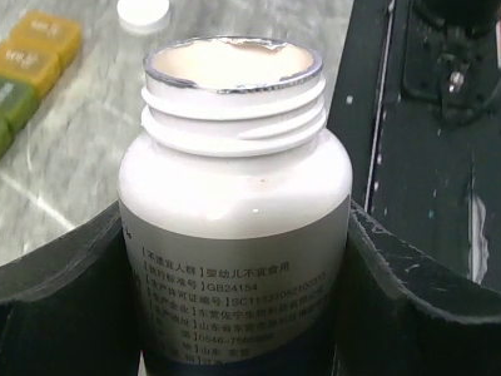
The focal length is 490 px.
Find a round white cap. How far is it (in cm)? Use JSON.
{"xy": [143, 8], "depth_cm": 36.8}
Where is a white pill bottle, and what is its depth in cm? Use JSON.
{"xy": [237, 177], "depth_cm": 8.6}
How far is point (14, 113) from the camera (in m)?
0.293
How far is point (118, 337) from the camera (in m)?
0.105
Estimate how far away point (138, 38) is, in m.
0.365
